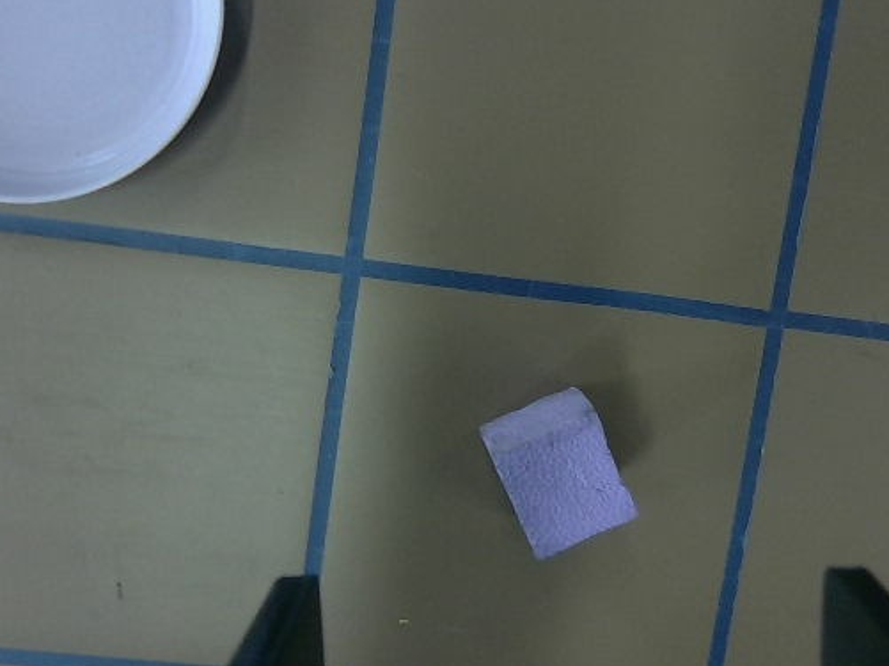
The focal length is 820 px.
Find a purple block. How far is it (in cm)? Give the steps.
Pixel: (550, 453)
Endpoints: (530, 405), (589, 537)
Apparent span = √((589 - 530)² + (537 - 405)²) = 145 px
Real span ≈ 7.5 cm
Distance = focal length · real span / apparent span = 820 · 7.5 / 145 = 42.4 cm
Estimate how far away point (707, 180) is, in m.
0.458
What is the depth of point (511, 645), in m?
0.473
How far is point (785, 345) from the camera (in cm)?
47.0
